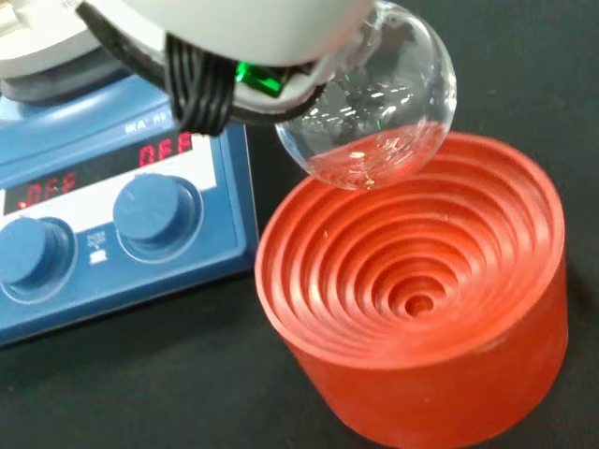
nearer the camera, the point at (153,157) or the point at (494,241) - The point at (494,241).
the round-bottom flask at (375,117) depth value - 15 cm.
measured distance the round-bottom flask at (375,117) to the point at (559,326) - 8 cm.
distance from camera to the point at (473,23) - 34 cm.
the point at (526,151)–the point at (473,23) distance - 12 cm.
the point at (526,151) camera distance - 25 cm.
